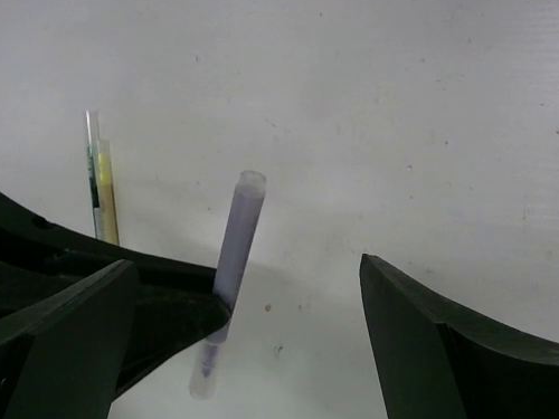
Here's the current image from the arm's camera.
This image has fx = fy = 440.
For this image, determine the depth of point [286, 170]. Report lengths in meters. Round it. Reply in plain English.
From where the picture was taken, point [286, 170] is about 0.27 m away.

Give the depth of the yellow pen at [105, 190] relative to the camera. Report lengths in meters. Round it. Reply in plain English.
The yellow pen at [105, 190] has a depth from the camera of 0.36 m.

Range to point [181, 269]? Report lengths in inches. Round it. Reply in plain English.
In camera coordinates, point [181, 269] has a depth of 7 in.

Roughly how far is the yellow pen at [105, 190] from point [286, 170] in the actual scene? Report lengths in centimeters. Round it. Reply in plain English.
Measured in 3D, the distance from the yellow pen at [105, 190] to point [286, 170] is 18 cm.

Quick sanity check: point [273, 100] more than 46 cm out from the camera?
no

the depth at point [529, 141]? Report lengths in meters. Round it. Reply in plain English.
Point [529, 141] lies at roughly 0.19 m from the camera.

